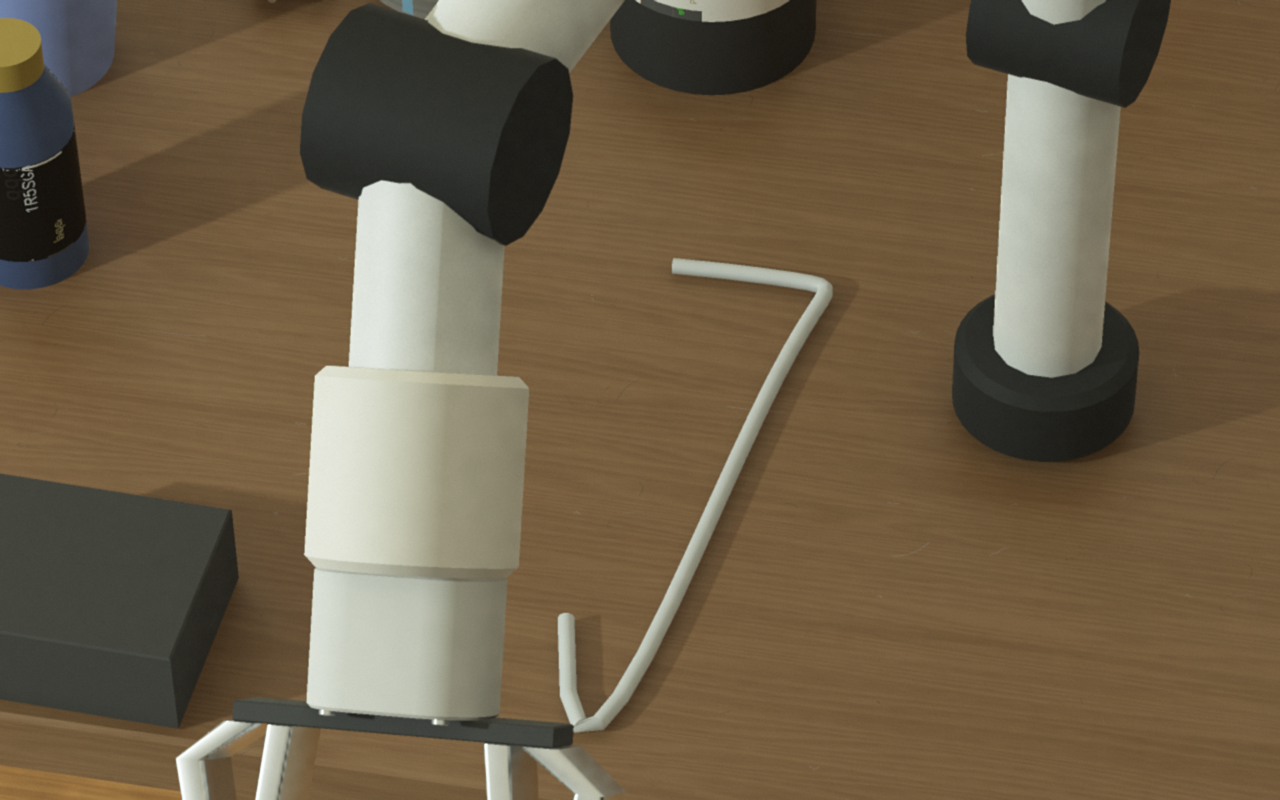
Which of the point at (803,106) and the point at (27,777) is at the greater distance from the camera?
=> the point at (27,777)
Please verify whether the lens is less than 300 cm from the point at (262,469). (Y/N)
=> Y
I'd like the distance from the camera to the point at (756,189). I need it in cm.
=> 192 cm
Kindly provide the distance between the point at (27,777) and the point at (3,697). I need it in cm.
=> 124 cm
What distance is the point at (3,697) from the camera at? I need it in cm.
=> 172 cm
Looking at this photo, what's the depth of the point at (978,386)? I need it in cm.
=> 179 cm
